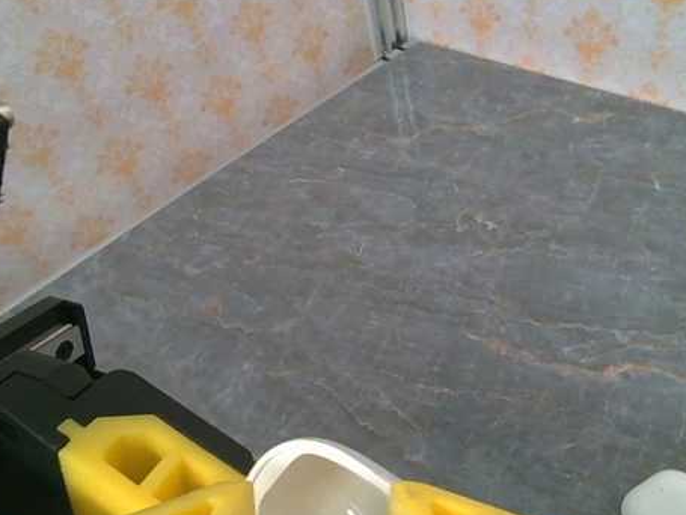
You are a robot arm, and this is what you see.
### If you measured from the camera, how much farther would the point at (309, 149) be than the point at (673, 512)?
A) 0.354 metres B) 0.187 metres
A) 0.354 metres

### The point at (609, 79) and the point at (517, 336): distance?
A) 0.199 metres B) 0.348 metres
B) 0.348 metres

### Measure the straight-line distance from the point at (441, 426) to the point at (309, 149).
A) 0.253 metres B) 0.535 metres C) 0.368 metres
C) 0.368 metres

### Give me the depth of the point at (159, 360).
A) 0.263 metres B) 0.476 metres
B) 0.476 metres

